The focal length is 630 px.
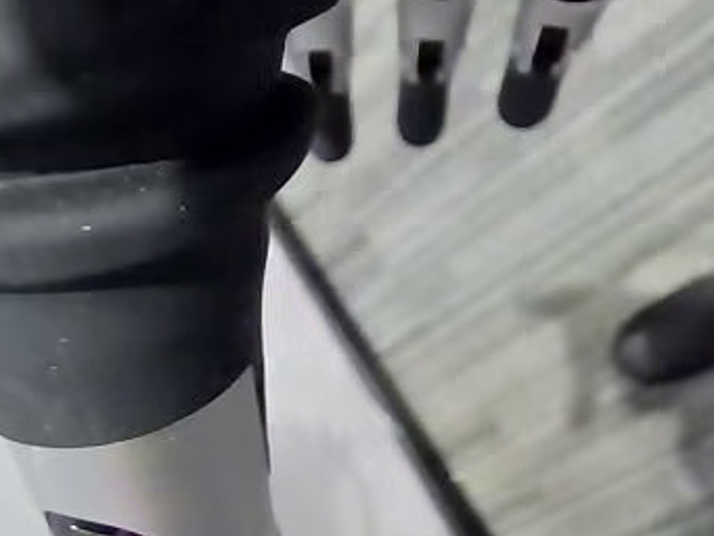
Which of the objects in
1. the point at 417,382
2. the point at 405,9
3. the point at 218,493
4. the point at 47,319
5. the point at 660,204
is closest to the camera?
the point at 47,319

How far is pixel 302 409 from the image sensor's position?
0.539m

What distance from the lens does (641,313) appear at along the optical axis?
0.561 m

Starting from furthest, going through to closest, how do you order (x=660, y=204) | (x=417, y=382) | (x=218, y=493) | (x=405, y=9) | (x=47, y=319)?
(x=417, y=382) > (x=660, y=204) > (x=405, y=9) > (x=218, y=493) > (x=47, y=319)

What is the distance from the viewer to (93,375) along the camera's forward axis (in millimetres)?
67

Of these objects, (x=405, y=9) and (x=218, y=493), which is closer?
(x=218, y=493)

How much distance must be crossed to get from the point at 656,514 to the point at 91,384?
0.616 metres

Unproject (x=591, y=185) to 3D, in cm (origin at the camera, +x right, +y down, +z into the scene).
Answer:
(21.7, -7.7, 58.0)

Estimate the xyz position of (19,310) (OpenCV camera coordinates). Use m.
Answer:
(-0.032, 0.004, 0.062)

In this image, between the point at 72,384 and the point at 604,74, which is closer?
the point at 72,384

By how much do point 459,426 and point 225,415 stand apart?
604mm

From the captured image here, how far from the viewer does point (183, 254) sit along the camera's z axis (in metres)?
0.061

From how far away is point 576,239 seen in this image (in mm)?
589

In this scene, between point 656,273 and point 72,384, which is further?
point 656,273

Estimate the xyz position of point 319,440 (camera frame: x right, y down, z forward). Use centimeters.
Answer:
(-3.0, 13.9, 53.3)

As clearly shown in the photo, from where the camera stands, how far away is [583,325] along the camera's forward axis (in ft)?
1.942

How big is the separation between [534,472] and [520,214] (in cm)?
24.6

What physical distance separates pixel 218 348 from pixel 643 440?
585mm

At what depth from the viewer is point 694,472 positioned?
55.5cm

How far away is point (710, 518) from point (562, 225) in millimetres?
276

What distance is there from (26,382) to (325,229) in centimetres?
65.4

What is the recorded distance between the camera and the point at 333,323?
0.665 metres

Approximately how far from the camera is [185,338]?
0.069 m
